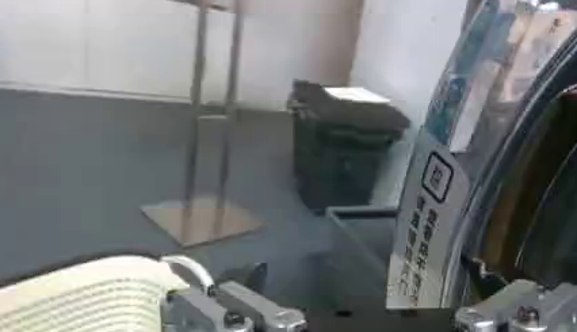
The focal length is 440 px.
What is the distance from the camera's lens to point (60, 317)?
721 mm

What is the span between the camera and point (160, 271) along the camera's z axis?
81.0cm

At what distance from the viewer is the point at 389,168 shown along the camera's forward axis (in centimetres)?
170.3

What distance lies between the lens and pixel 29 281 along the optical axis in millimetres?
683

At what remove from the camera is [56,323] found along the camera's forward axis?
71.8 centimetres

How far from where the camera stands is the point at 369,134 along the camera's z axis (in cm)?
161.6
